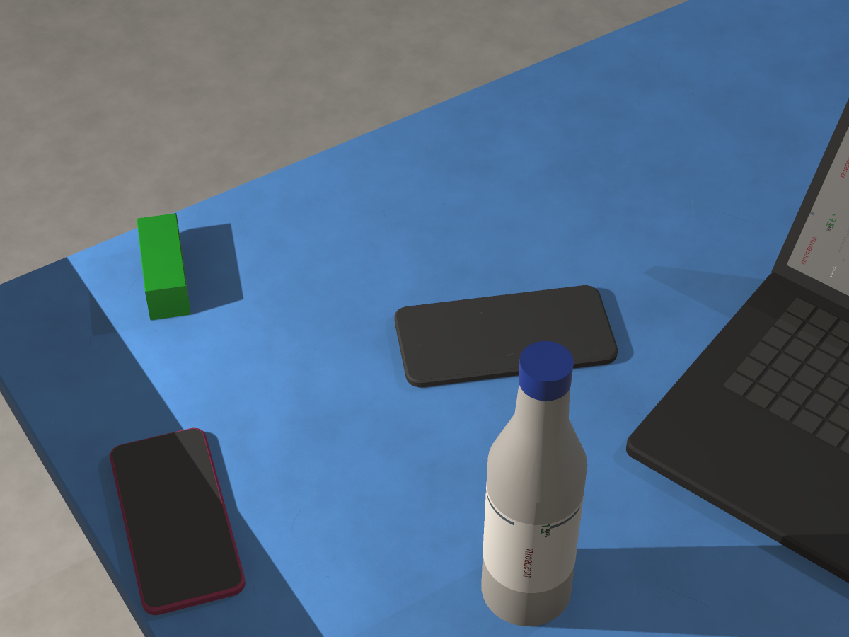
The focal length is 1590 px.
### Checking: how far is the bottle at (x=534, y=495) from my camera right now in cm? Reply in plain English.
Maybe 94 cm.

### Find the depth of the phone at (x=500, y=334). Answer in cm. Reply in plain English.
Close to 120 cm.

### Can you estimate how far the phone at (x=500, y=334) is from the bottle at (x=534, y=495) in cm? Reply in plain English.
roughly 28 cm

### Depth reading at the spot at pixel (x=746, y=264) in cm? Reply in plain English.
Roughly 126 cm from the viewpoint.

